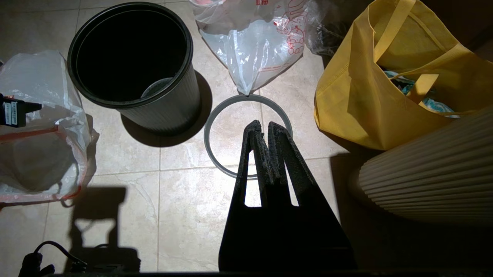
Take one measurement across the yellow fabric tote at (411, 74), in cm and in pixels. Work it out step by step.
Actual size ~ 28.4 cm
Edge pixels: (354, 141), (449, 32)
Size in the image = sqrt((449 - 354)**2 + (141 - 32)**2) = 145 px
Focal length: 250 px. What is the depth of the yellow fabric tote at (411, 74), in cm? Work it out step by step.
Distance from the camera = focal length * actual size / size in the image = 250 * 28.4 / 145 = 49.0 cm
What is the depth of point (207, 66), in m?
0.79
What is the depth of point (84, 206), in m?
0.66
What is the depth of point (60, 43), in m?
0.92
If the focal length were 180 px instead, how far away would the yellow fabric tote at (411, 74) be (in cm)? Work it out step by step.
Distance from the camera = focal length * actual size / size in the image = 180 * 28.4 / 145 = 35.3 cm
